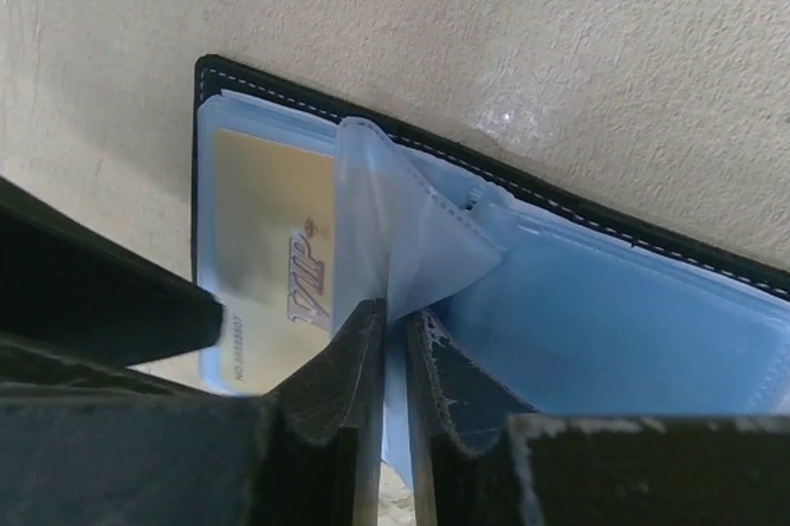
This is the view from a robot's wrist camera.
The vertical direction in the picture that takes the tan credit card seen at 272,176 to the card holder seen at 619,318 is down.
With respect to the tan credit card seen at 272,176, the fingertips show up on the right side of the frame.
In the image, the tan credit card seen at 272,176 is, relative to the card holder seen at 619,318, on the left.
